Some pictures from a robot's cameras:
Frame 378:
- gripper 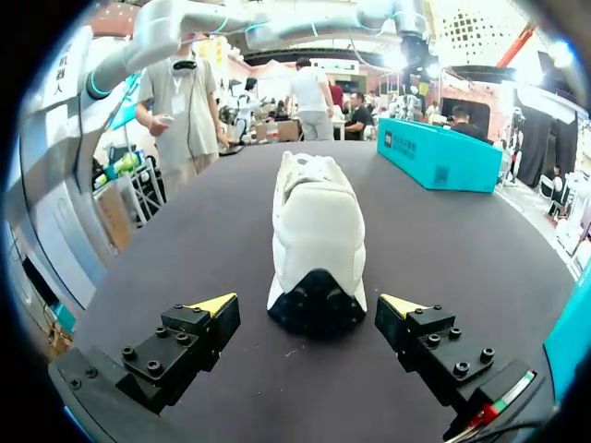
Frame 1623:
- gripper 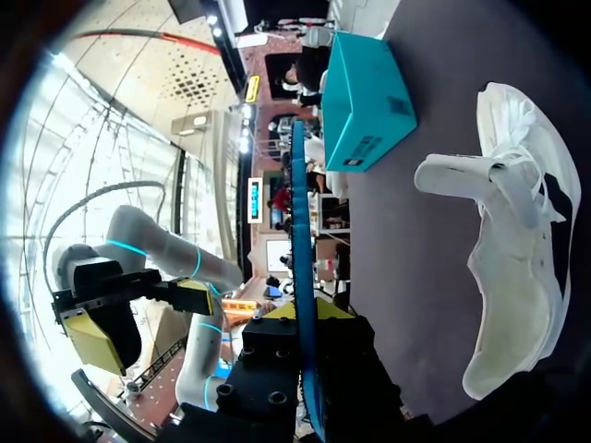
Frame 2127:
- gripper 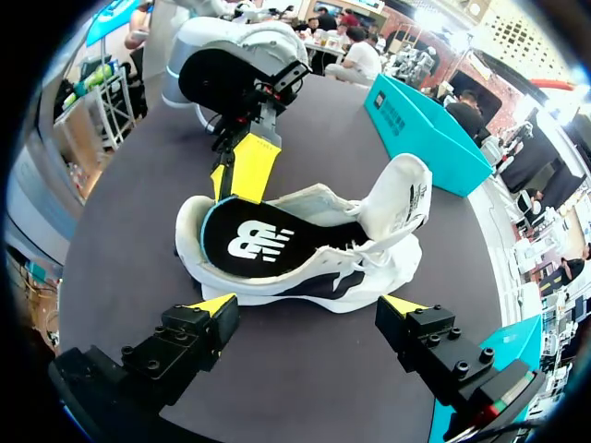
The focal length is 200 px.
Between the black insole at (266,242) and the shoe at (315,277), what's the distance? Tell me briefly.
Close to 4.9 centimeters.
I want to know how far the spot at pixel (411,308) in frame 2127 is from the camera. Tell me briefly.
8.2 centimeters from the camera.
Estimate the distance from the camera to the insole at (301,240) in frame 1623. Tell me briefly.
Close to 8.3 centimeters.
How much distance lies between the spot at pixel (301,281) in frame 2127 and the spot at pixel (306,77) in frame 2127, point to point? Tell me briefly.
Estimated: 78.2 centimeters.
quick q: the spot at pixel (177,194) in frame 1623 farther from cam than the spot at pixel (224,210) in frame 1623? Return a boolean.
False
